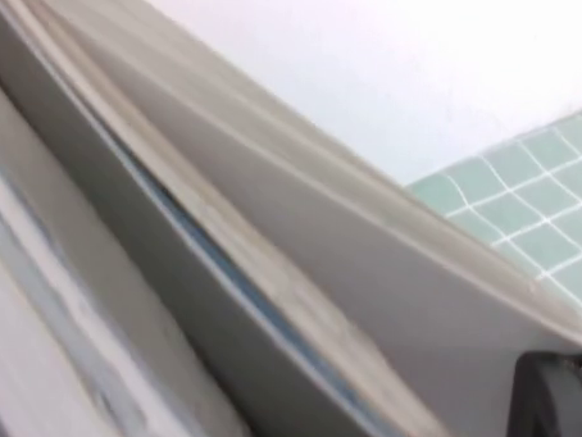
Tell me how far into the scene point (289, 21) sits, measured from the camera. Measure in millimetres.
443 millimetres
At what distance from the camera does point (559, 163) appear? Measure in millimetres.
661 millimetres
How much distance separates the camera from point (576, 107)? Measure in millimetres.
706 millimetres
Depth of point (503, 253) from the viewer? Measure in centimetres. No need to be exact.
56 centimetres
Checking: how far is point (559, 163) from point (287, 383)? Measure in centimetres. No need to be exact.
60 centimetres
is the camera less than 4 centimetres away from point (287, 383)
no
